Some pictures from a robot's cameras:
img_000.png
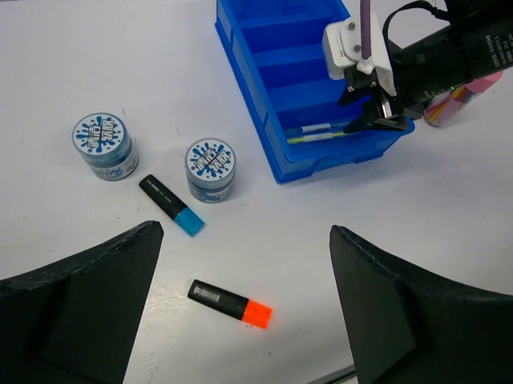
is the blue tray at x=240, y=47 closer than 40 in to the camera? yes
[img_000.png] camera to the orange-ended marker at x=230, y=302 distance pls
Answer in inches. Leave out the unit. 15.0
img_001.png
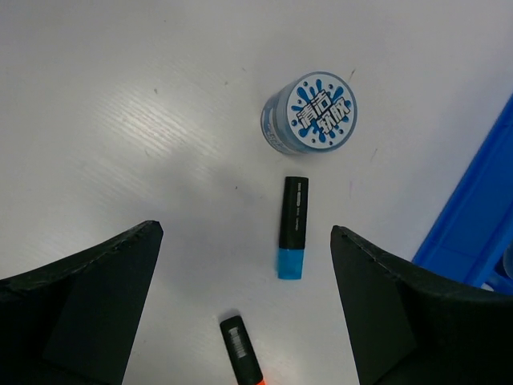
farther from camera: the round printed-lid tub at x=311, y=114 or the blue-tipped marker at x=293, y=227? blue-tipped marker
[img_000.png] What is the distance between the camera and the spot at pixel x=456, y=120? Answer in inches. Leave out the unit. 22.1
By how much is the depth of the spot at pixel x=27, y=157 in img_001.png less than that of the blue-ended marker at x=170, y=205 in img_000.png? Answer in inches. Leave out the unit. 6.0
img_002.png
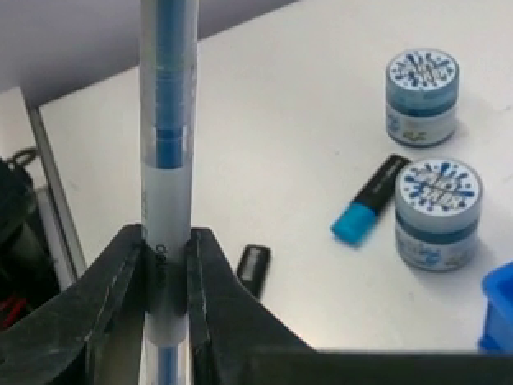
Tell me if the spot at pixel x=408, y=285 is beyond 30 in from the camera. no
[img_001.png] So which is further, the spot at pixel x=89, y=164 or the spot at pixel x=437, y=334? spot at pixel x=89, y=164
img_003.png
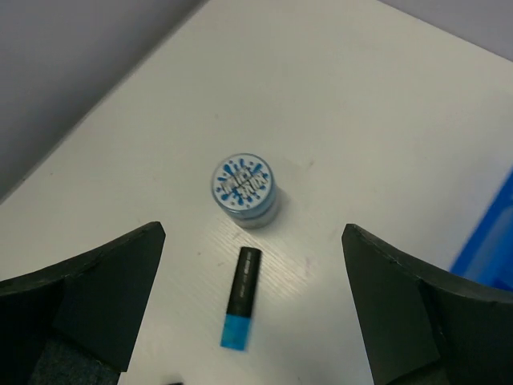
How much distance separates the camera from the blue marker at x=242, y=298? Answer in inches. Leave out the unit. 12.9
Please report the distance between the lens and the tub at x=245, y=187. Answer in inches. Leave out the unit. 12.2
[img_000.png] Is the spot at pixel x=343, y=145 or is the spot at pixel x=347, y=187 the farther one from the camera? spot at pixel x=347, y=187
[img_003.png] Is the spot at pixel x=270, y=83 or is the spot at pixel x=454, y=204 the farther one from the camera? spot at pixel x=270, y=83
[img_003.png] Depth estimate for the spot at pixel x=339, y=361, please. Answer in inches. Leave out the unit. 12.2
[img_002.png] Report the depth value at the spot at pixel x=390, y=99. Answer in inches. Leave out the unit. 24.2
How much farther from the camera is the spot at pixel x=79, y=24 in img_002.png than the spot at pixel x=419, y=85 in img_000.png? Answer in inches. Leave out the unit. 18.4
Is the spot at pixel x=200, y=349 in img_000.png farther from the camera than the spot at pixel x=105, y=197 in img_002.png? no
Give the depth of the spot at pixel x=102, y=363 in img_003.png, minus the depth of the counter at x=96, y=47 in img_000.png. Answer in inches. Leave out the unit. -16.5
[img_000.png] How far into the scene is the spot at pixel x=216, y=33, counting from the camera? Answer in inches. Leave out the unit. 22.1
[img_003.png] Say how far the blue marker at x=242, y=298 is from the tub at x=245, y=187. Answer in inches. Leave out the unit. 4.6
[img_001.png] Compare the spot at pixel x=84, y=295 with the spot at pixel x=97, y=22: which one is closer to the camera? spot at pixel x=84, y=295
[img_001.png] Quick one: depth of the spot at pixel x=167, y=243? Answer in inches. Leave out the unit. 11.8
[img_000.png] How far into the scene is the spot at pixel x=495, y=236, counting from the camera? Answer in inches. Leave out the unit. 19.1
